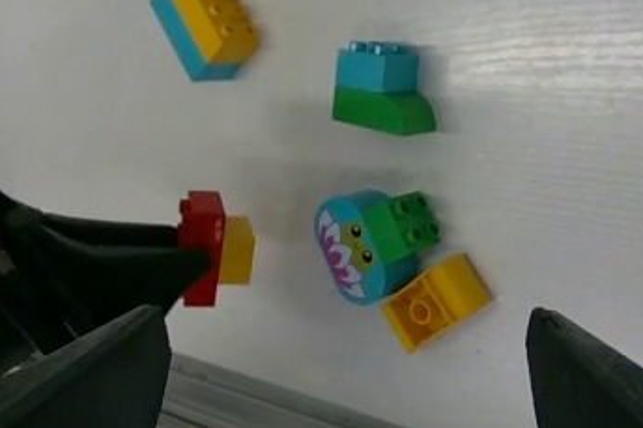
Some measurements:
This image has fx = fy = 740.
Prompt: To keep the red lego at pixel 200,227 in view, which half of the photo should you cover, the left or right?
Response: right

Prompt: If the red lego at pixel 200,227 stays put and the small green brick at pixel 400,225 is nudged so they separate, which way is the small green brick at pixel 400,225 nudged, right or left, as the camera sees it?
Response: right

